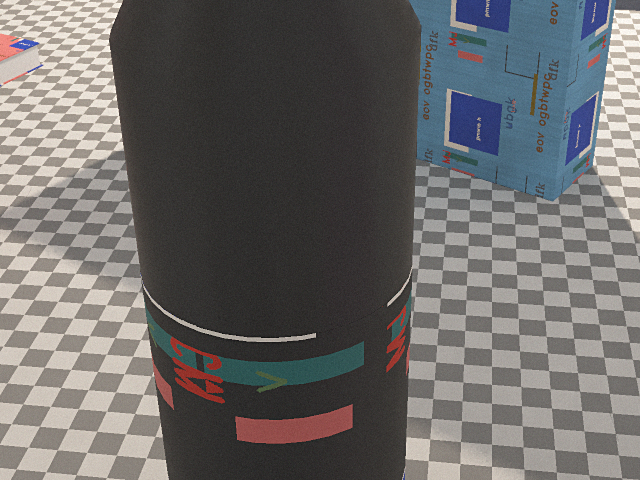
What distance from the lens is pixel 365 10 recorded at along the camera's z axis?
0.849ft

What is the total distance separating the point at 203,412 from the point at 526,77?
39.1 centimetres

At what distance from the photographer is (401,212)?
295 millimetres

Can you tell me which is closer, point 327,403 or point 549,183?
point 327,403

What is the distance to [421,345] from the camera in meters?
0.536

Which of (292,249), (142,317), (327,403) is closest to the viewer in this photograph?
(292,249)

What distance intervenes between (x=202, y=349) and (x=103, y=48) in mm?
663

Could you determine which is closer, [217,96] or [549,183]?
[217,96]

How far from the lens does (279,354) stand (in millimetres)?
294

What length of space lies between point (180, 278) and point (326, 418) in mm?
64

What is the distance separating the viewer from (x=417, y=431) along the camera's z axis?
48.0cm

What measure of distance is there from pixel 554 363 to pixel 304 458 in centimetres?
24.0

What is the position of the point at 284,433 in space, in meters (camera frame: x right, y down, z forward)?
(-0.011, 0.060, 0.311)

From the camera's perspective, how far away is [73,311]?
568mm

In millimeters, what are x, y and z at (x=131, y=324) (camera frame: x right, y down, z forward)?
(-104, 47, 557)

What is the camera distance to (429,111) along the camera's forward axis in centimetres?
69.1

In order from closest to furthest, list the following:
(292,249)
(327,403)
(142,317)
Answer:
(292,249) < (327,403) < (142,317)

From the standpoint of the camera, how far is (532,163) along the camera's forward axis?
2.158 feet

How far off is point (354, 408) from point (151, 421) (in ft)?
0.660

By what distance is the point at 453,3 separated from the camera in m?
0.641

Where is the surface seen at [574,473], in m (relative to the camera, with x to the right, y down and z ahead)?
(0.115, 0.105, 0.455)

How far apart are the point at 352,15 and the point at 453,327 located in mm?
318

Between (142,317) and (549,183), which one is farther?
(549,183)
